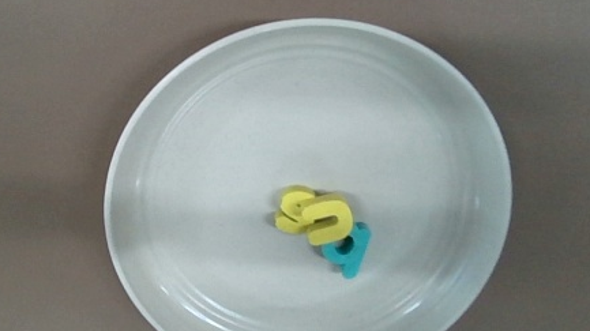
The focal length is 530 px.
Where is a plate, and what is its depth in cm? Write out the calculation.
Location: (210, 143)
Endpoints: (104, 201), (511, 201)
Apparent size = 511 - 104 = 407 px
True size ≈ 19.7 cm
Depth = focal length * true size / apparent size = 530 * 19.7 / 407 = 25.7 cm
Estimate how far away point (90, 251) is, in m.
0.295
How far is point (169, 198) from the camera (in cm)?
27.6
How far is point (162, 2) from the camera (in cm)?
24.8
